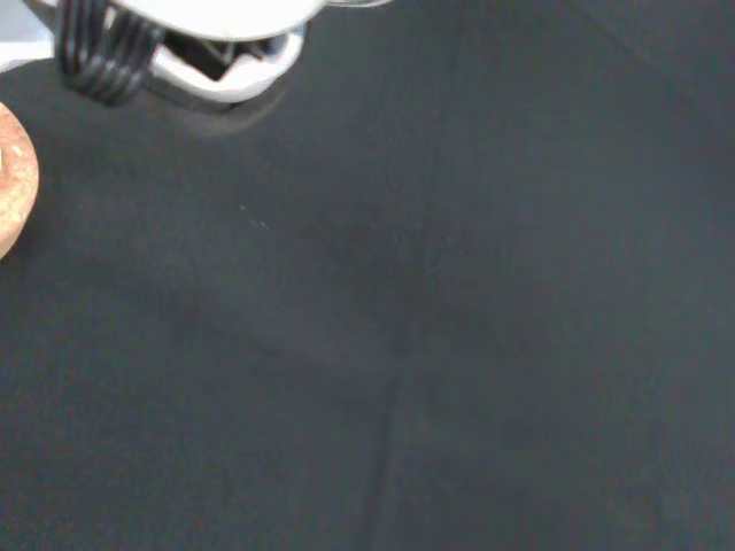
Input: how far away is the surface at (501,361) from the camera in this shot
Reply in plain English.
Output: About 42.9 centimeters.
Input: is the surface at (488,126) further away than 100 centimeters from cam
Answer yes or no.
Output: no
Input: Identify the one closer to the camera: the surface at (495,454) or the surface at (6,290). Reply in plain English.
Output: The surface at (6,290) is in front.
